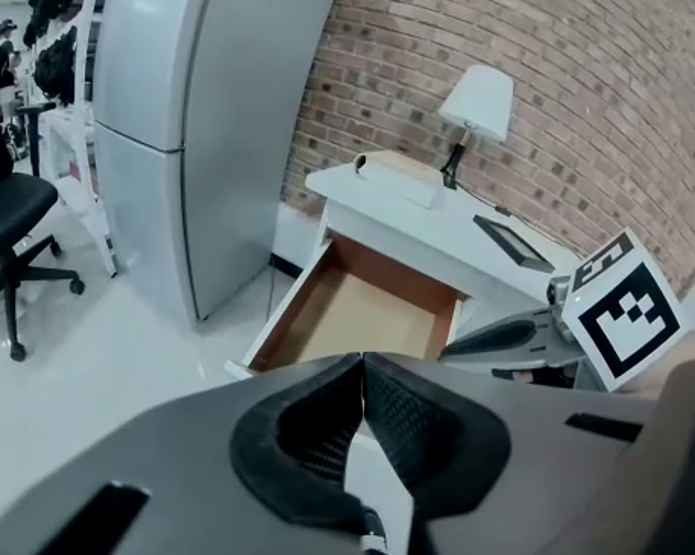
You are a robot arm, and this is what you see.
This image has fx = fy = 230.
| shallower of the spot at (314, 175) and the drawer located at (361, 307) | The spot at (314, 175) |
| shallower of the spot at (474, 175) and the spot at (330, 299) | The spot at (330, 299) |
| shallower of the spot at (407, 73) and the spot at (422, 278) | The spot at (422, 278) |
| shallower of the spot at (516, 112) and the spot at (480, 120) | The spot at (480, 120) |
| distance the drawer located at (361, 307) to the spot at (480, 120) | 56.0 centimeters |
